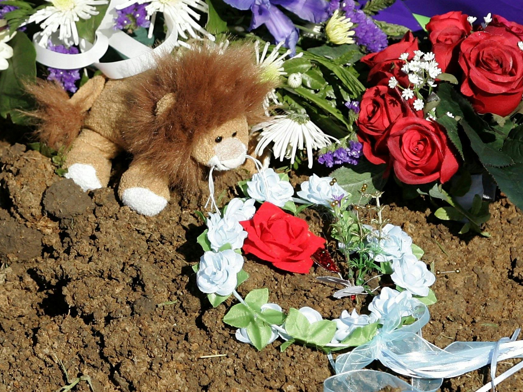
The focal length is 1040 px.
The distance from the white curled paper ribbon @ (114,41) to the stuffed lion toy @ (158,123) is 10.5 cm.
The white curled paper ribbon @ (114,41) is at a depth of 86.8 cm.
The cluster of red roses @ (482,85) appears at a camera distance of 80.8 cm.
The camera sees the stuffed lion toy @ (158,123) at a depth of 79.7 cm.
The distance of the spot at (498,138) from the cluster of red roses @ (482,85) is about 5.1 cm.
Measured from the camera, the spot at (305,110) is 87.8 cm away.
